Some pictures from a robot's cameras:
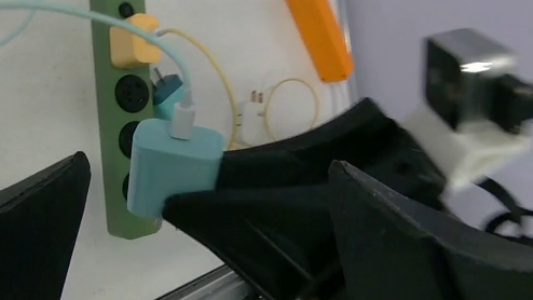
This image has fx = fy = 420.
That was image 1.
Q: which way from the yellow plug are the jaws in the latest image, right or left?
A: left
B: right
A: B
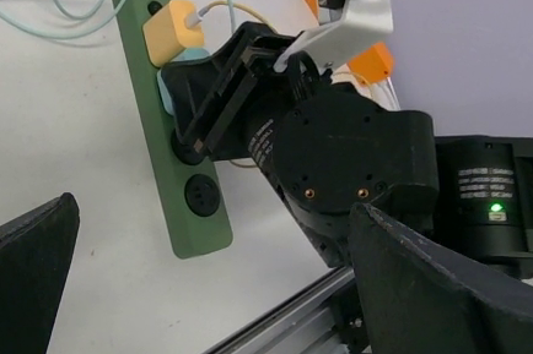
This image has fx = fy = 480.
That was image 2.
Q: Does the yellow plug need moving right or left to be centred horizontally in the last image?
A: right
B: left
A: A
